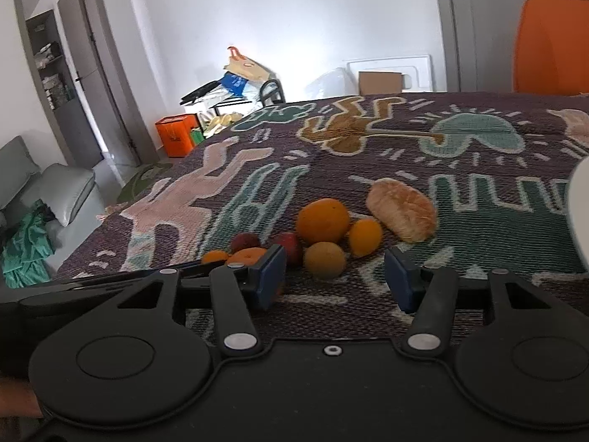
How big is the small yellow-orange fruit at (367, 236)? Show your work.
Real size ≈ 2.6 cm
Opposite edges: (347, 243), (383, 231)
Size in the image = √((383 - 347)² + (243 - 231)²) = 38 px
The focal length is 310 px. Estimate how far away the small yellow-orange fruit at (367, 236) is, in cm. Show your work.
Depth = focal length · real size / size in the image = 310 · 2.6 / 38 = 21.2 cm
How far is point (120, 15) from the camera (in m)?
1.877
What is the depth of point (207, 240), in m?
0.258
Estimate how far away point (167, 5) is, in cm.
183.3
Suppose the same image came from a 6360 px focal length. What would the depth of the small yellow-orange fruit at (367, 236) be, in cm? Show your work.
Depth = focal length · real size / size in the image = 6360 · 2.6 / 38 = 435.2 cm
